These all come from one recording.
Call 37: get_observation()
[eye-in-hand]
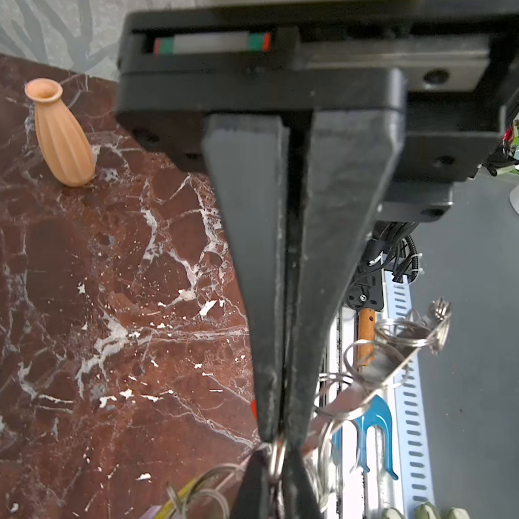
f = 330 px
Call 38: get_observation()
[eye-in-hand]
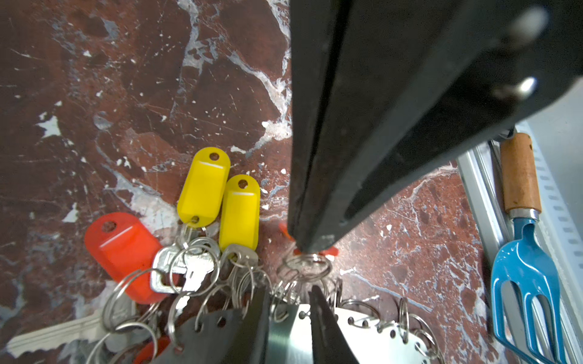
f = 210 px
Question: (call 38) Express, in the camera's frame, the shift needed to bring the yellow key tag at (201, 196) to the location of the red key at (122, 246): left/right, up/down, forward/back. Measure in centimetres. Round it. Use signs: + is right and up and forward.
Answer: (-3, -2, -2)

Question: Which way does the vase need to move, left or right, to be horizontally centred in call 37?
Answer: right

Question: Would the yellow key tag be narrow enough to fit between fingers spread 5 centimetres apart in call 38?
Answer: yes

